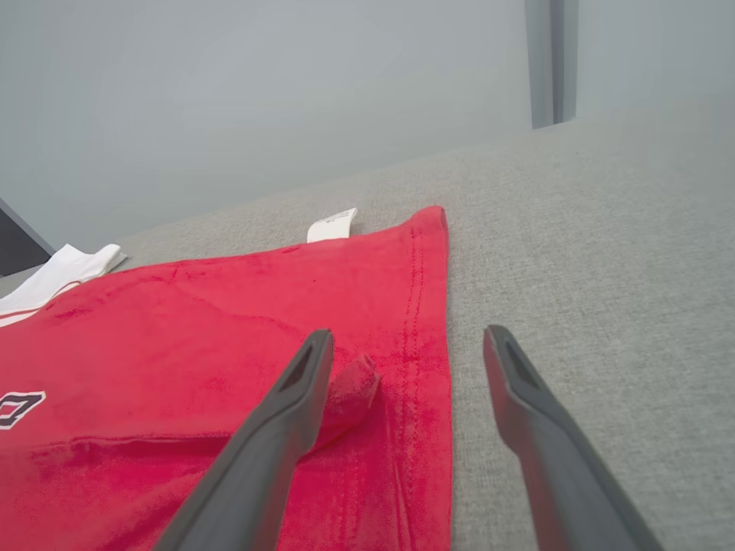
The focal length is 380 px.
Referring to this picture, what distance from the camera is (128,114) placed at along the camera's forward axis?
0.643 m

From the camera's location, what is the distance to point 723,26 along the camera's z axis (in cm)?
46.1

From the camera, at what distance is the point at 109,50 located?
58.6 centimetres

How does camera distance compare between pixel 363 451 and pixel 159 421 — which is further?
pixel 159 421

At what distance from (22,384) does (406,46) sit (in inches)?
21.46

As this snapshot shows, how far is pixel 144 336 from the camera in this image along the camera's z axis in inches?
8.56

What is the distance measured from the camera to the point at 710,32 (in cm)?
46.8

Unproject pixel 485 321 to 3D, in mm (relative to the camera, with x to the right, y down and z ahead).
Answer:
(47, 19, 149)

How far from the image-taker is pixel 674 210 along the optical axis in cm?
16.8

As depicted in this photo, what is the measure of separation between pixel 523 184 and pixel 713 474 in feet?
0.571

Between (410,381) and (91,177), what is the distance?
81.2cm

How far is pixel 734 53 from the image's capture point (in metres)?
0.476

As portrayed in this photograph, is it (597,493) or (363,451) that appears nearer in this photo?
(597,493)

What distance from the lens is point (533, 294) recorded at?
0.501ft

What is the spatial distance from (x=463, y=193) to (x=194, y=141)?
1.855ft

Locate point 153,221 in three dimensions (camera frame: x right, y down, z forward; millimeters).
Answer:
(-410, -101, 772)

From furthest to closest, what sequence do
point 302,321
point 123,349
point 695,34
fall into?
point 695,34
point 123,349
point 302,321
